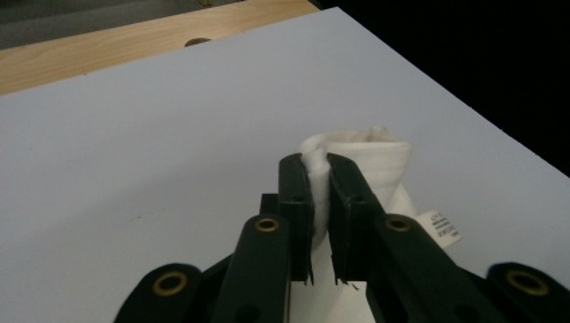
How far back from the lens is point [27, 303]? Roughly is fine. Spell it out. -> One hundred eighty-two millimetres
400 millimetres: is point [160, 191] farther than that from the camera? -> Nope
How far from point [171, 229] is point [27, 303]? Roughly is fine. Spell it out. -> Ninety-three millimetres
how far away is point [363, 260] from the camera in this shot
Roughly is fine. Spell it out. -> Seventy-nine millimetres
